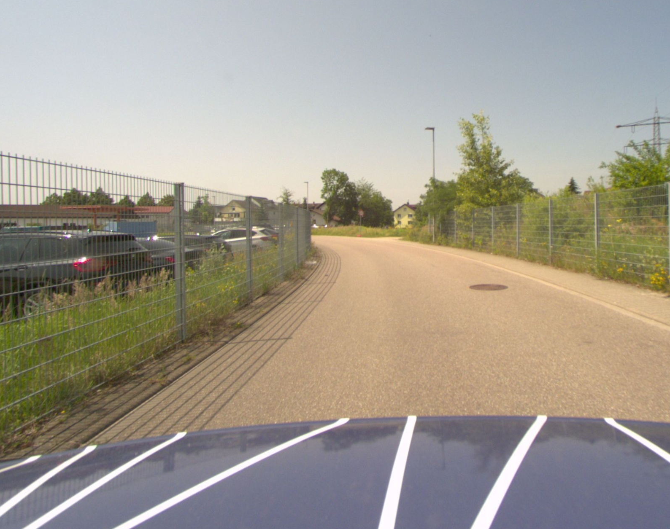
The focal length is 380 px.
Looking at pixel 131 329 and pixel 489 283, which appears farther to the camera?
pixel 489 283

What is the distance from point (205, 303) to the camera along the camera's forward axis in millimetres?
6449

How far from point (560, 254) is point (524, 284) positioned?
2457mm

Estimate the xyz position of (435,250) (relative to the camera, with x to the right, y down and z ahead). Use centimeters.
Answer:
(561, -74, 2046)

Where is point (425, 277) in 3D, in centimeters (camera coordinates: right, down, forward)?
(279, 39, 1127)

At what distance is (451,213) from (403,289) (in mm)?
14188

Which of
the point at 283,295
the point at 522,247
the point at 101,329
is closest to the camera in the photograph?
the point at 101,329

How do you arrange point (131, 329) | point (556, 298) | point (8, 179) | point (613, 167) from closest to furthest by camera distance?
point (8, 179), point (131, 329), point (556, 298), point (613, 167)

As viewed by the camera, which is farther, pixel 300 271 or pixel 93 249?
pixel 300 271

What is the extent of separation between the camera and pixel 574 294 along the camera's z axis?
7397 millimetres

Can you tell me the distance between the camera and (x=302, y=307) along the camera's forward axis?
8.26 meters

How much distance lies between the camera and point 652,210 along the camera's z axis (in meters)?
14.0

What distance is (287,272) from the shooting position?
11297mm

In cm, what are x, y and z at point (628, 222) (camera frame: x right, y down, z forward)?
(1220, -164, 1384)

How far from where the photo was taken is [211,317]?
20.7 ft

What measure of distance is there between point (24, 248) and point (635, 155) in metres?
19.8

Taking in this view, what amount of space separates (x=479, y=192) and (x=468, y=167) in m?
1.47

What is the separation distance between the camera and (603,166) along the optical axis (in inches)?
632

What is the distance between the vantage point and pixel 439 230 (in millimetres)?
23662

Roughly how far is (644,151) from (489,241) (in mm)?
7888

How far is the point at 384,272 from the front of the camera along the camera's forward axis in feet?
41.6

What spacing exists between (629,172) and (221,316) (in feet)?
58.7
